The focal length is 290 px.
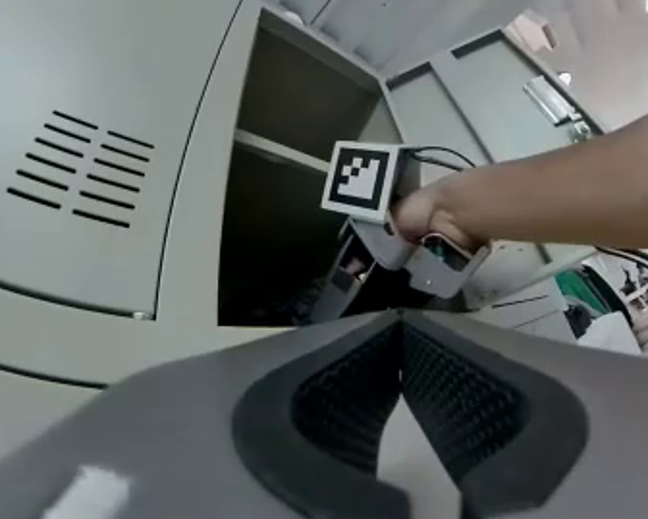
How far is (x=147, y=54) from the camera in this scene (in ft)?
0.607

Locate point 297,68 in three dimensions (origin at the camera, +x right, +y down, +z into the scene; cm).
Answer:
(-5.7, -30.3, 41.4)

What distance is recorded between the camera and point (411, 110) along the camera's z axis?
410mm

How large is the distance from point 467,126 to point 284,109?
325 millimetres

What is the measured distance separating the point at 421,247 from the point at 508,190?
0.090m

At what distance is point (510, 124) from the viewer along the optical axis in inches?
12.09

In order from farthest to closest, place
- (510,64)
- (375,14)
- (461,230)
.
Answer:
(375,14), (510,64), (461,230)

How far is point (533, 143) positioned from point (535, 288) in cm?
27.0

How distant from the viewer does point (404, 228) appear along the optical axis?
25.1 cm

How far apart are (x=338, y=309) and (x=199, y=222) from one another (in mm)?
147

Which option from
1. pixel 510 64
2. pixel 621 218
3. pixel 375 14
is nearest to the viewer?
pixel 621 218

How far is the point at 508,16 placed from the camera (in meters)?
0.934

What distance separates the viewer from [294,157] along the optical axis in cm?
31.9

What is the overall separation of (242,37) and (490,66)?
1.249 feet

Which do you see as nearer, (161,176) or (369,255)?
(161,176)

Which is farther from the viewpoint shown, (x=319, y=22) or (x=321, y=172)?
(x=319, y=22)

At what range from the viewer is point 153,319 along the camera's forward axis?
0.457 feet

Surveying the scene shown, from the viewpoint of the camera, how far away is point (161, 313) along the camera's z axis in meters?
0.142

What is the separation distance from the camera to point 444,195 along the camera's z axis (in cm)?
22.8

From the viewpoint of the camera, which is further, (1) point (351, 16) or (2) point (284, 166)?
(1) point (351, 16)

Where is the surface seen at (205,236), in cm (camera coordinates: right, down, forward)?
(-6.7, -1.1, 17.0)

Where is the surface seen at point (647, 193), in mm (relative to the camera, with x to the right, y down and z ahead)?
(193, -25, 106)

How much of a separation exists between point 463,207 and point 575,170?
9.2 cm
